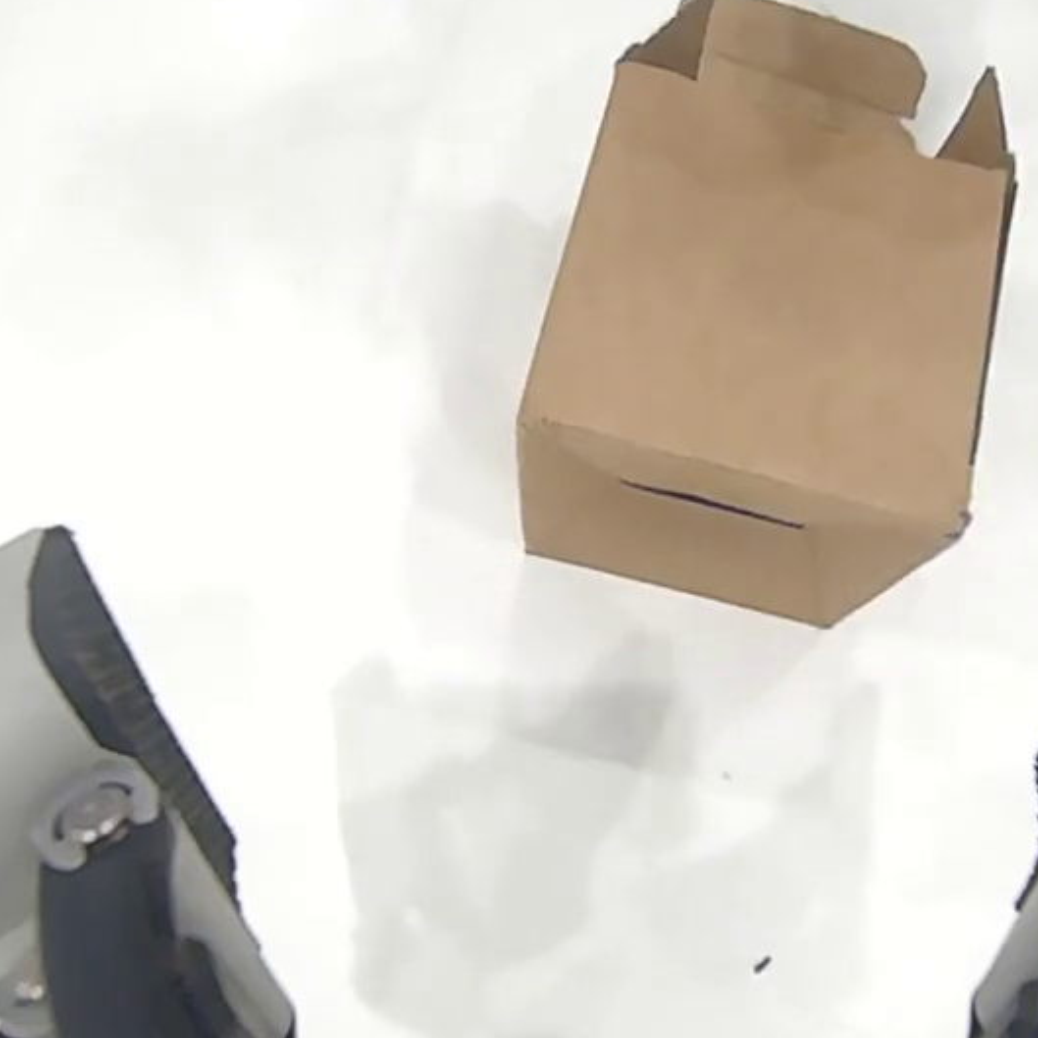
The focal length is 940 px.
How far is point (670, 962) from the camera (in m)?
0.213
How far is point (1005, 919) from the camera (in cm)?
22.4
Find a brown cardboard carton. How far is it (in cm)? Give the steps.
Position in the image: (756, 375)
Edges: (563, 255), (985, 361)
Size in the image = √((985 - 563)² + (361 - 255)²) = 435 px
Real size ≈ 8.0 cm
Distance from the camera = focal length × real size / size in the image = 940 × 8.0 / 435 = 17.3 cm
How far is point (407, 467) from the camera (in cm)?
23.8
